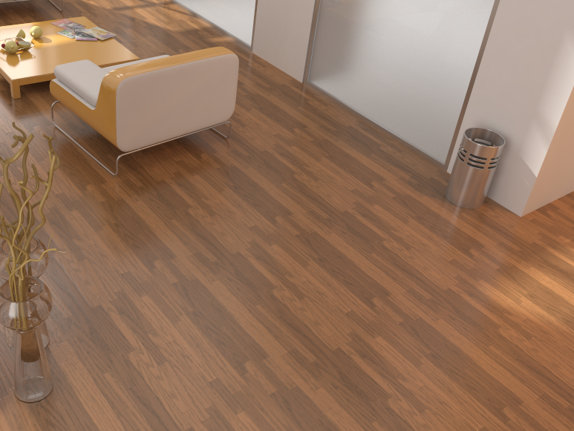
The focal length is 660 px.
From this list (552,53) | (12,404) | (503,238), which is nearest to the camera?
(12,404)

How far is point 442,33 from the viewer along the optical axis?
14.0 feet

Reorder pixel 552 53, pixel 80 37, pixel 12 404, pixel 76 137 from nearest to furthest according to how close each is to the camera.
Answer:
pixel 12 404 → pixel 552 53 → pixel 76 137 → pixel 80 37

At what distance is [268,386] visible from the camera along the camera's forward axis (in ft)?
9.29

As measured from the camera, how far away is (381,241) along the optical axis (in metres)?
3.79

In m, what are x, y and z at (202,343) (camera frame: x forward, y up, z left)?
(2.97, -0.58, 0.38)

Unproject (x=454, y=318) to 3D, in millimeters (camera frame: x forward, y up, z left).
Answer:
(3339, -513, -833)

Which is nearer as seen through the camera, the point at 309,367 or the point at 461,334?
the point at 309,367

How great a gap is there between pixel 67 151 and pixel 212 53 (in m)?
1.11

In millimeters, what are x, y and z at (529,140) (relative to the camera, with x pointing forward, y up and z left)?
(3991, 449, -1451)

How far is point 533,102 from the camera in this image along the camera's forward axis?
3891 millimetres

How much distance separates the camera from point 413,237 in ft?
12.7

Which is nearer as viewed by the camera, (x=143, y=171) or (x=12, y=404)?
(x=12, y=404)

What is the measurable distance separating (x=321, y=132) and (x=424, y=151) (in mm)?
744

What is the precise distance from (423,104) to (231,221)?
1.69 meters

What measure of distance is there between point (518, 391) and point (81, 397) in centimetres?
190

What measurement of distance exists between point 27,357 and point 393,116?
3175 mm

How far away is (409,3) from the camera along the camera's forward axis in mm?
4395

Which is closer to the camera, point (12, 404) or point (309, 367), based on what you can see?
point (12, 404)

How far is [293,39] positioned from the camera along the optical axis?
5.38 m

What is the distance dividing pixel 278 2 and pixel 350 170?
1842 millimetres

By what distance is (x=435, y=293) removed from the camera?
3478 mm

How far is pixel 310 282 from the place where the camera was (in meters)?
3.41
